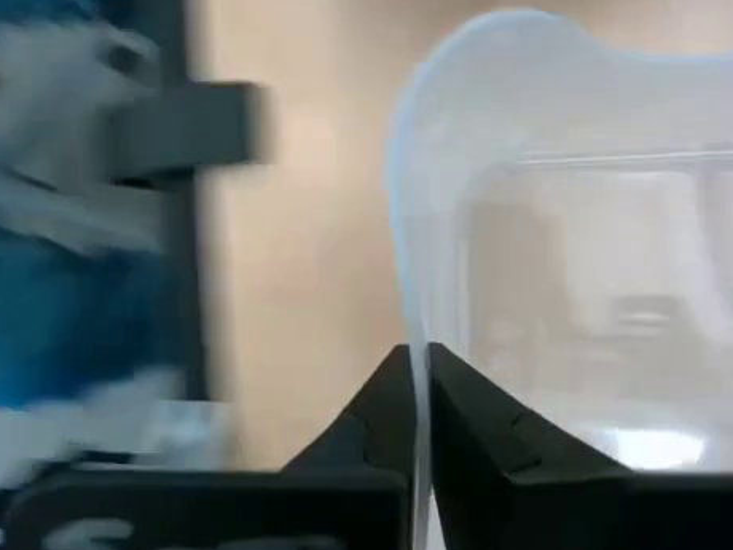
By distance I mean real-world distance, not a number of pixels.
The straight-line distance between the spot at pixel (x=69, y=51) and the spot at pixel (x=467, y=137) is 14.1 cm.
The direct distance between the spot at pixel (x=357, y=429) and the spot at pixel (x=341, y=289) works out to 9.6 cm.
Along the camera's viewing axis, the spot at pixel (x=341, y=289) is 16.2 cm out.
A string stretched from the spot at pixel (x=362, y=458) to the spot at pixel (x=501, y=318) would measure 10.4 cm.
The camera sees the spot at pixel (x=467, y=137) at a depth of 15.5 cm.
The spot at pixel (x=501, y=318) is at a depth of 15.6 cm.
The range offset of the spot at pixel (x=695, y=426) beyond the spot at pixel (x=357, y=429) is 7.9 cm.
